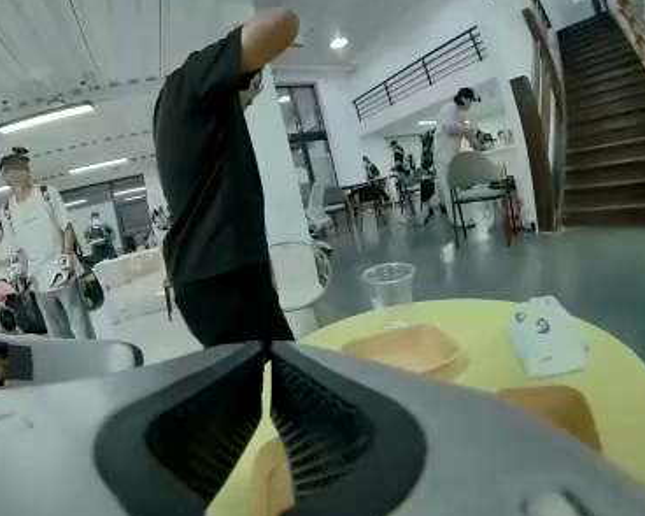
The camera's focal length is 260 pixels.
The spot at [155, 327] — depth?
2.49 metres
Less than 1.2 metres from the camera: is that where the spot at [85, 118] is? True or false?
false
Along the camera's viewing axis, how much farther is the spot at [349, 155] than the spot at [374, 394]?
6.99 metres
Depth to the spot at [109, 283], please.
2.48 metres
